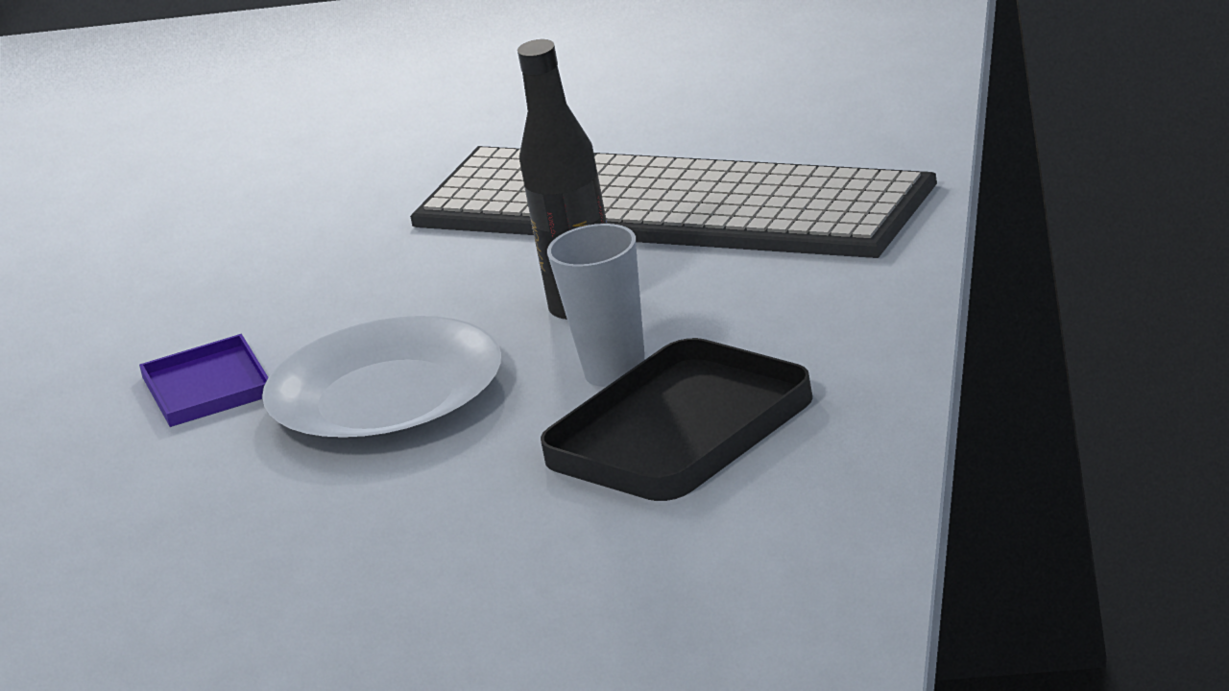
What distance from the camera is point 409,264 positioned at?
377.6 centimetres

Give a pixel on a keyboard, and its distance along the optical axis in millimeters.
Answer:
(700, 202), 3753 millimeters

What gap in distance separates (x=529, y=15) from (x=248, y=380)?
68.7 cm

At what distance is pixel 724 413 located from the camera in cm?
345.4

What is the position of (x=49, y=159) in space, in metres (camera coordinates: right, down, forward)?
(-0.514, -0.169, 4.084)

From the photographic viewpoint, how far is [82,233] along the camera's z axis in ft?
12.910

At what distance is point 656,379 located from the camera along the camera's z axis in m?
3.520

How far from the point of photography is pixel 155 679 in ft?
10.674

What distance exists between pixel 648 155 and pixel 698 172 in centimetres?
6.8

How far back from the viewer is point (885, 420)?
134.20 inches

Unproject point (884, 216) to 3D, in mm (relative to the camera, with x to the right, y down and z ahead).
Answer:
(221, -106, 3671)

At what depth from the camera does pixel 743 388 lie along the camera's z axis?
348.4 centimetres

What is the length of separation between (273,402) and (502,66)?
2.106 feet

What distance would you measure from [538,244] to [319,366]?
0.663 ft

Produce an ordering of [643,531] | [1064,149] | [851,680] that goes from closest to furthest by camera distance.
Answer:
[851,680], [643,531], [1064,149]

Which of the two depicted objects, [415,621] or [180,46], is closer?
[415,621]

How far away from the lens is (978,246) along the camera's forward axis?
14.271ft

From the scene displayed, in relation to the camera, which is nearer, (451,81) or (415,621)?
(415,621)
